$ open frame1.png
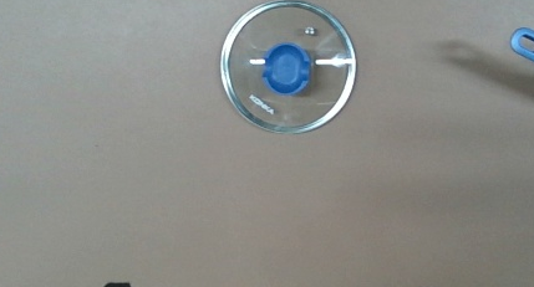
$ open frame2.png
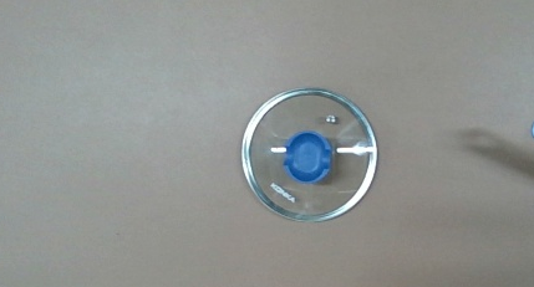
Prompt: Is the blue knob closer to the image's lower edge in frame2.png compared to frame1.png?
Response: yes

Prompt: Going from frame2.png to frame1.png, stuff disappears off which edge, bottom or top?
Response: top

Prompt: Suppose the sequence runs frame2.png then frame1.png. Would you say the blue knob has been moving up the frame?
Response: yes

